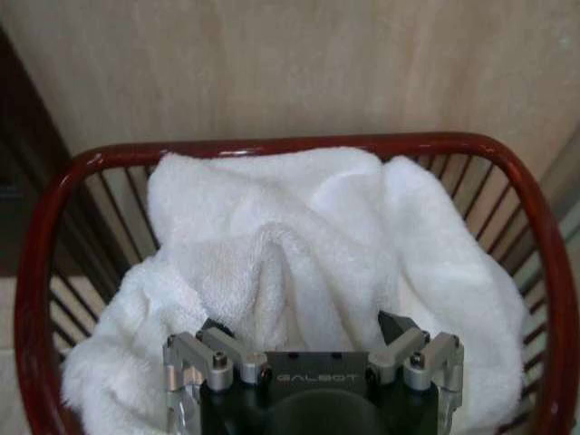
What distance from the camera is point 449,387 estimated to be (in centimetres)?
14.9

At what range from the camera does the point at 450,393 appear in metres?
0.148

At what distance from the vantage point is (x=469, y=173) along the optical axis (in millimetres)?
258

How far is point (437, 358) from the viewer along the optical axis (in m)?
0.134

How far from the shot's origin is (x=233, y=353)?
131 mm

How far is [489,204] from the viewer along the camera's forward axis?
0.264m
